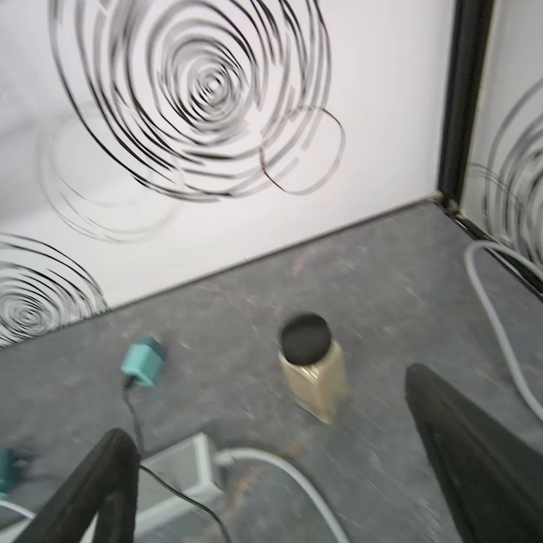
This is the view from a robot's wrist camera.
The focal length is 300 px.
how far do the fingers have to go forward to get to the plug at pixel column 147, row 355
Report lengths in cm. approximately 24.9 centimetres
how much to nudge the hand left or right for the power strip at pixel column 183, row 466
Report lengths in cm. 7.2 centimetres left
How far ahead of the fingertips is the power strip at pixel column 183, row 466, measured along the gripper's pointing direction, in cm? approximately 11.1 centimetres
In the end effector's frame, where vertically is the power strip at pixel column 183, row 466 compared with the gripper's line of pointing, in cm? 18.5 centimetres down
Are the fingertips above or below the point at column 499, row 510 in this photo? above
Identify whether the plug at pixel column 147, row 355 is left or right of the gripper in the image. left
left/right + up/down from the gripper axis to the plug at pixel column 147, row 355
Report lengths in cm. 15.2 centimetres left, 18.4 centimetres down
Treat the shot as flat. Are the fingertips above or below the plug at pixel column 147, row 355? below
